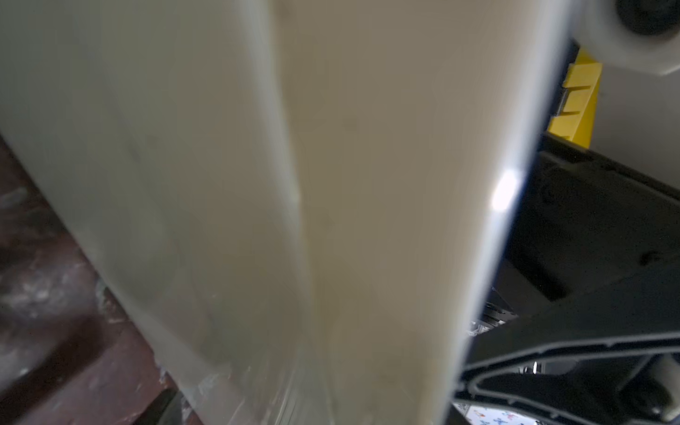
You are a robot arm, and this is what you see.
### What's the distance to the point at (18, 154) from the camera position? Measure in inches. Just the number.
2.3

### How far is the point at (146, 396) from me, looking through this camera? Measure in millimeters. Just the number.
108

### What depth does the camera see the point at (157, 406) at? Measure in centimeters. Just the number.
7.6

